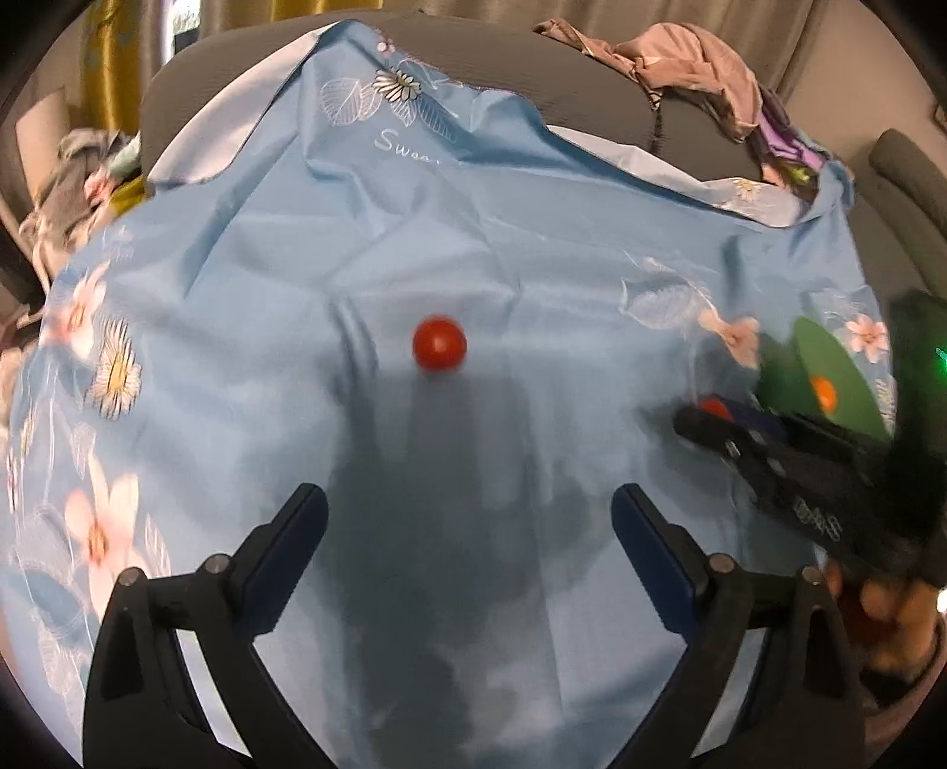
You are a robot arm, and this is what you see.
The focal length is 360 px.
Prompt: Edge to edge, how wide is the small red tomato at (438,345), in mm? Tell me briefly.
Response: Something like 30 millimetres.

